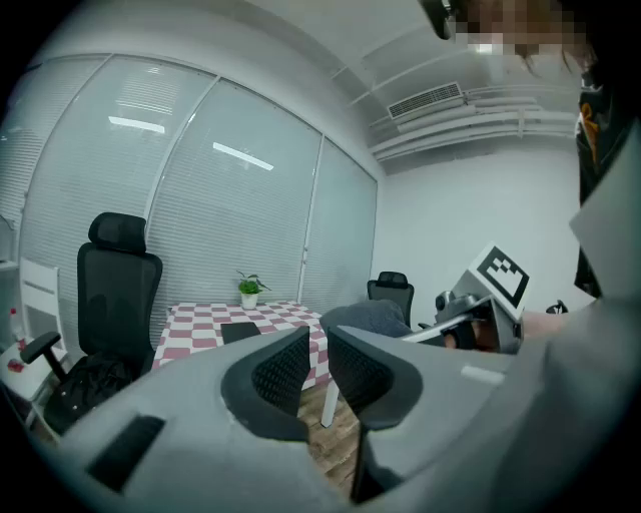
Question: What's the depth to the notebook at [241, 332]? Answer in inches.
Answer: 20.7 inches

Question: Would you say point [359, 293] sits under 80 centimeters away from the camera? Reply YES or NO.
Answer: NO

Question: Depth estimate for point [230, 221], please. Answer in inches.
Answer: 34.5 inches

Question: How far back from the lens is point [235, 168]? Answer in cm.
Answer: 85.8 centimeters

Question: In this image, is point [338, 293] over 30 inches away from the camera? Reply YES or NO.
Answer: YES

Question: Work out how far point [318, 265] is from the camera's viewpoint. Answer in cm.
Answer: 137.0 centimeters

